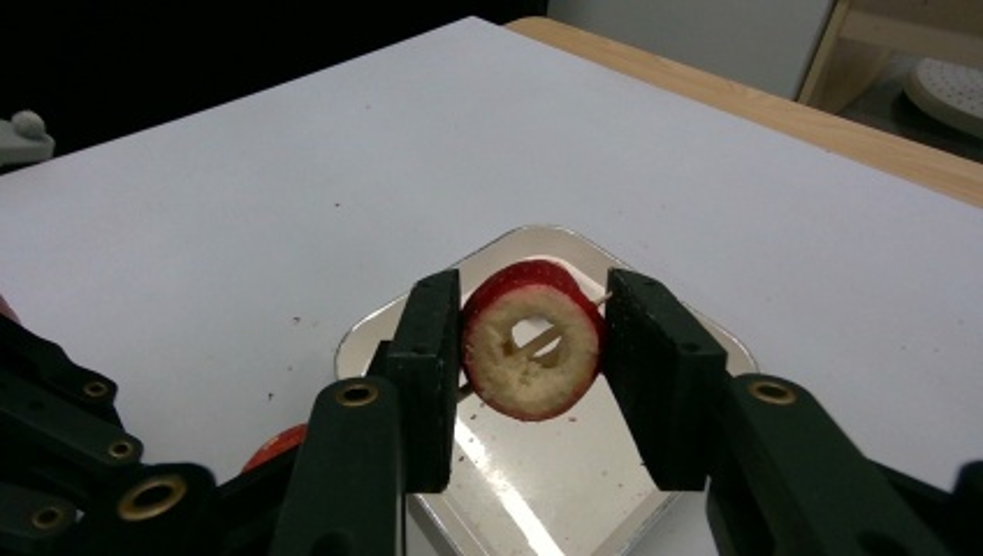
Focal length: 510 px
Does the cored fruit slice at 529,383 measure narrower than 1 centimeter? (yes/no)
No
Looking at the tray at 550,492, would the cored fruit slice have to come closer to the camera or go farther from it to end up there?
Farther
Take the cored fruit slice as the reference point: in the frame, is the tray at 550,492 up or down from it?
Down
